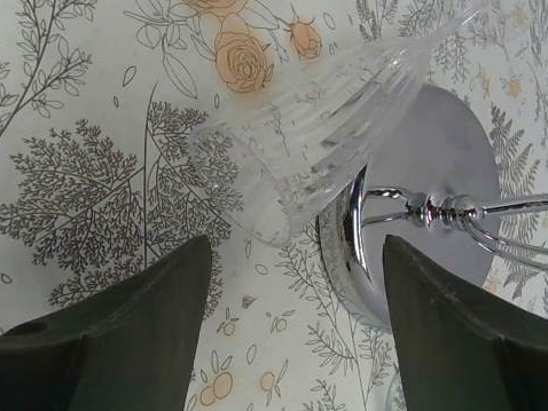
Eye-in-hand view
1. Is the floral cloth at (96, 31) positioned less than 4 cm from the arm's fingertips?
No.
